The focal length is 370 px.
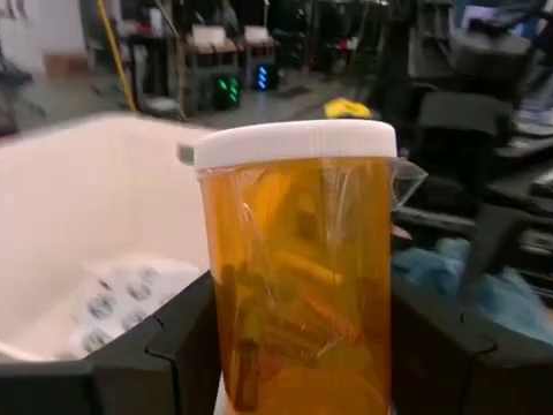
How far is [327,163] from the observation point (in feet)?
0.253

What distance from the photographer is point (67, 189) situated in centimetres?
47.8

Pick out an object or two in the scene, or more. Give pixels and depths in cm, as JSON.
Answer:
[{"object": "pill bottle", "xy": [302, 277], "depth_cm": 7.8}]

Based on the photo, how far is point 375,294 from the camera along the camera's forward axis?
0.268 feet

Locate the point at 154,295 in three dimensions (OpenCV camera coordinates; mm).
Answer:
(-154, 112, 463)

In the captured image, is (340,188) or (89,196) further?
(89,196)

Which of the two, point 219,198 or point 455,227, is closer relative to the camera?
point 219,198

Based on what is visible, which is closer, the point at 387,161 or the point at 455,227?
the point at 387,161

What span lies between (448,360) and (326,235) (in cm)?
3.1

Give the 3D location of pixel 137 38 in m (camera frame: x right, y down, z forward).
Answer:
(-1.395, -1.692, 3.665)

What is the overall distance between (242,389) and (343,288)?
0.031 meters

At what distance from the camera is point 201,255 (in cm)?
56.5

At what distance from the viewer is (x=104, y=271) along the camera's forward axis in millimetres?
547

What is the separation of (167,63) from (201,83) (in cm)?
38.8

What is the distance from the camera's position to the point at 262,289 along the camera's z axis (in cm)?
7.8

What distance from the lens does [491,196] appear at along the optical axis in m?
0.917

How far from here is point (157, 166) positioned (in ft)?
1.780

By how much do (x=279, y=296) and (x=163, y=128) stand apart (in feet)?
1.620
